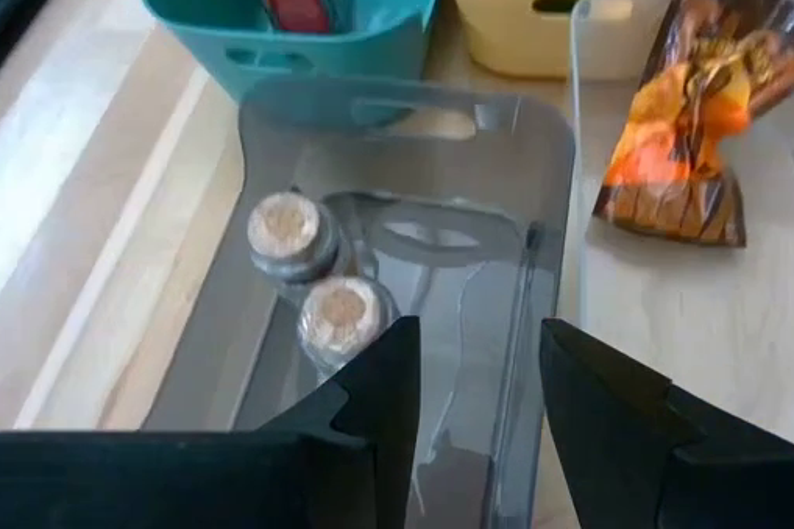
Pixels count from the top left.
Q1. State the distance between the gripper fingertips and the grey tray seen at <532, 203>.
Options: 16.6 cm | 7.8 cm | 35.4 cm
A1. 16.6 cm

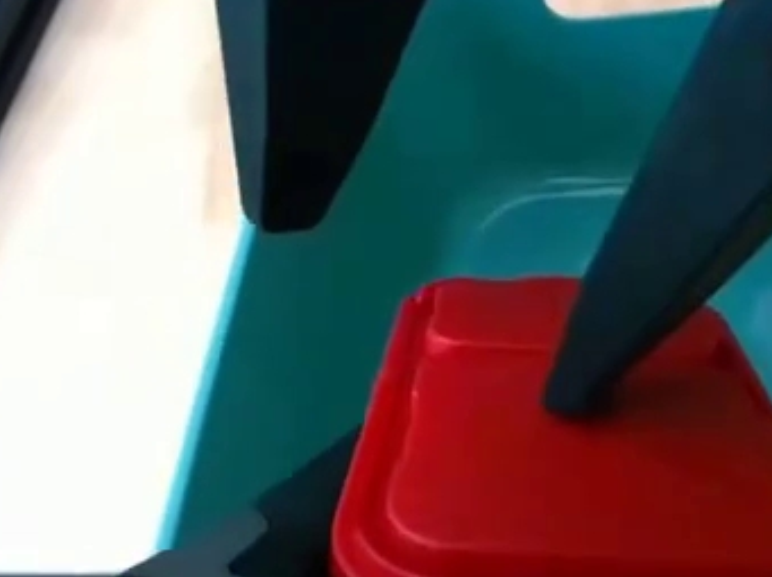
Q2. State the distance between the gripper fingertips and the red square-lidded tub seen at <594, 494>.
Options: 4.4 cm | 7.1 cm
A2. 4.4 cm

